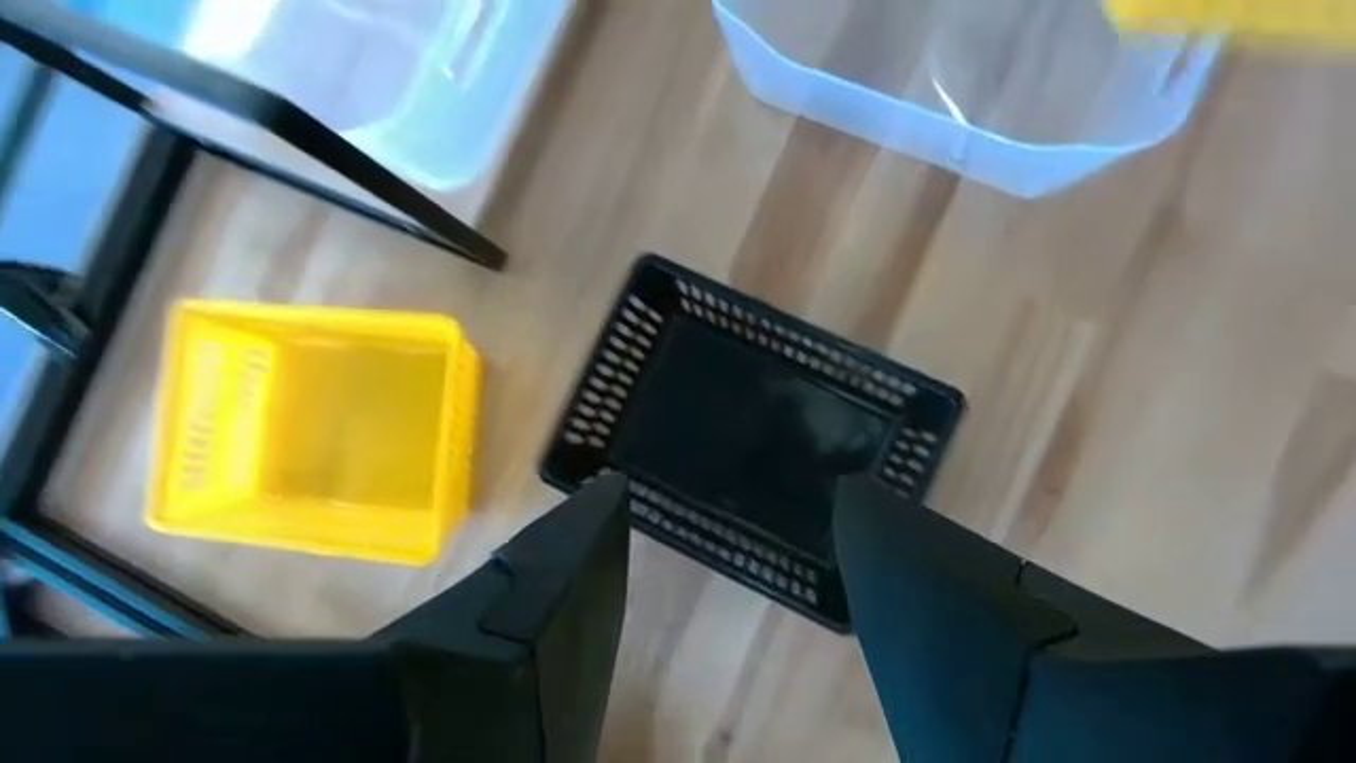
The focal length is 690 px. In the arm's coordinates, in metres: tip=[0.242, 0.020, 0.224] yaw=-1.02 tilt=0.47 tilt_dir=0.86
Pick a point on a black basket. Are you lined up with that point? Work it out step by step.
Black basket: at (732, 405)
Where the gripper would land: (779, 472)
Offset right in the picture ≈ -0.024 m
Offset up in the picture ≈ 0.035 m
Picture right, in the arm's axes = (cos(yaw), sin(yaw)) = (cos(-1.02), sin(-1.02)) = (0.523, -0.852)
Picture up, in the arm's axes = (-sin(yaw), cos(yaw)) = (0.852, 0.523)
Move = offset right · picture right + offset up · picture up = -0.024 · (0.523, -0.852) + 0.035 · (0.852, 0.523) = (0.017, 0.039) m
Target = tip + move = (0.242, 0.020) + (0.017, 0.039) = (0.259, 0.059) m
Length of the move = √(0.017² + 0.039²) = 0.043 m
Lined up (within 0.02 m)? 0.043 ≥ 0.02, so no
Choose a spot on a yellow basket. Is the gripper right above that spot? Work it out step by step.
Yellow basket: at (318, 395)
Where the gripper would land: (779, 472)
Offset right in the picture ≈ -0.258 m
Offset up in the picture ≈ 0.045 m
Picture right, in the arm's axes = (cos(yaw), sin(yaw)) = (cos(-1.02), sin(-1.02)) = (0.523, -0.852)
Picture up, in the arm's axes = (-sin(yaw), cos(yaw)) = (0.852, 0.523)
Move = offset right · picture right + offset up · picture up = -0.258 · (0.523, -0.852) + 0.045 · (0.852, 0.523) = (-0.097, 0.243) m
Target = tip + move = (0.242, 0.020) + (-0.097, 0.243) = (0.145, 0.263) m
Length of the move = √((-0.097)² + 0.243²) = 0.262 m
Lined up (within 0.02 m)? 0.262 ≥ 0.02, so no
